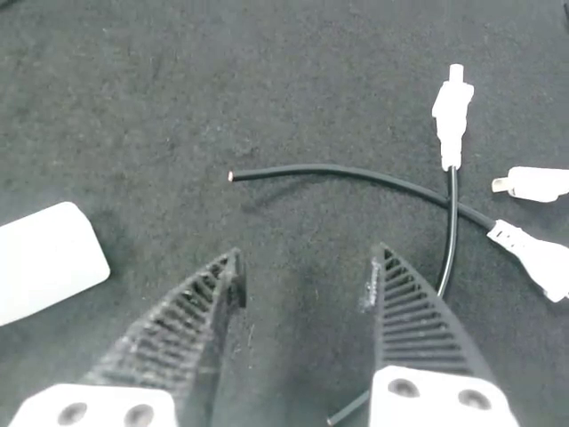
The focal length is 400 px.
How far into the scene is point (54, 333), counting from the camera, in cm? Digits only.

15.5

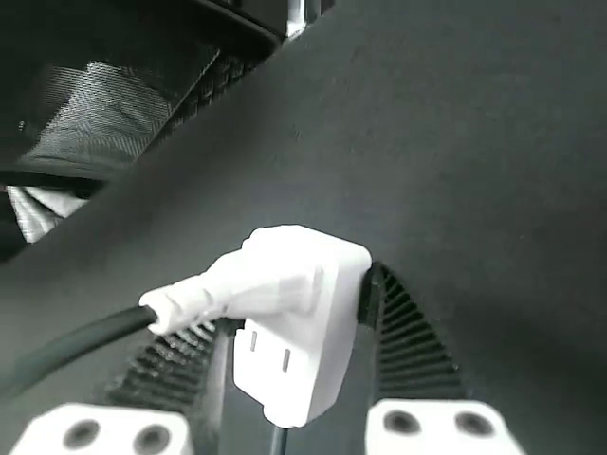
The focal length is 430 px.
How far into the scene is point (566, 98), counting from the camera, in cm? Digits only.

16.0

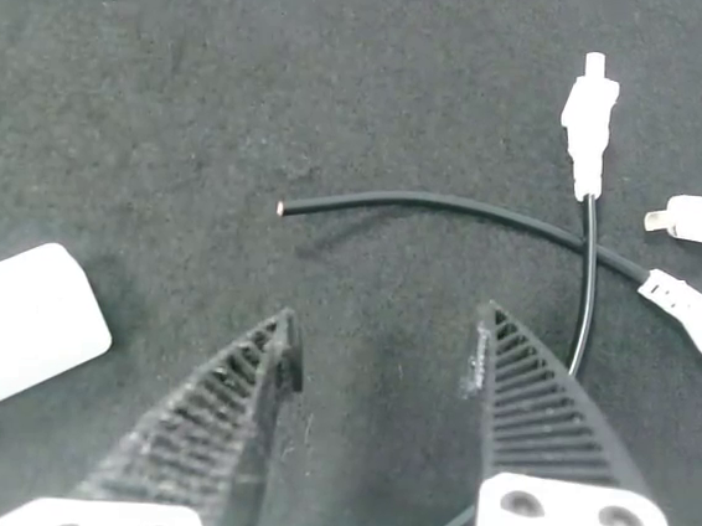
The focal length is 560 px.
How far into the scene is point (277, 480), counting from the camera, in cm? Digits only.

15.9

